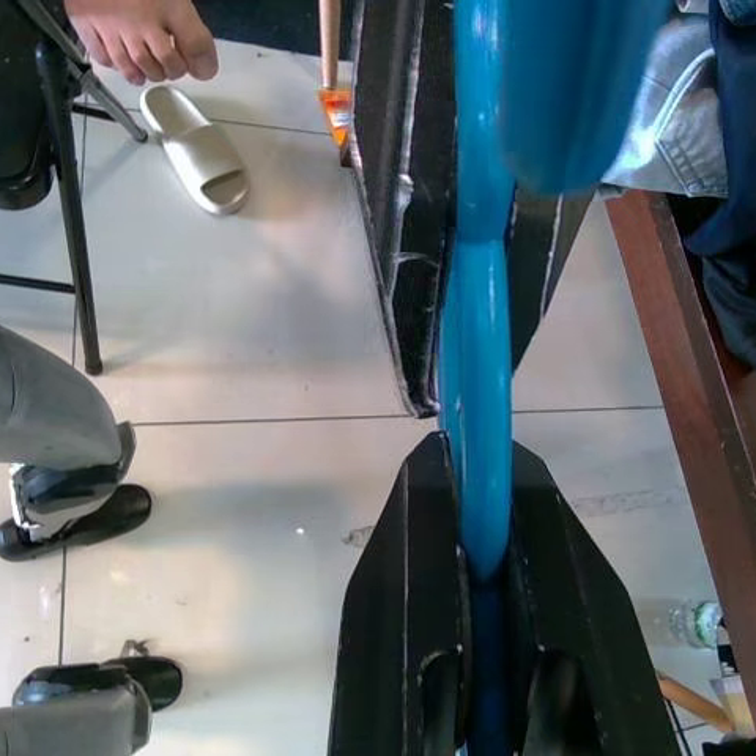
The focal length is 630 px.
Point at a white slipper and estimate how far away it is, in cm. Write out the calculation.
Position in the image: (202, 156)
Endpoints: (170, 163), (221, 132)
Size in pixels = sqrt((221 - 170)**2 + (163 - 132)**2) = 60 px
Real size ~ 9.6 cm
Depth = focal length * real size / size in pixels = 630 * 9.6 / 60 = 100.8 cm
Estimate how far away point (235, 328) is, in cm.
97.6
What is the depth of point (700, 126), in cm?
32.2
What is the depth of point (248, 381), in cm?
95.3
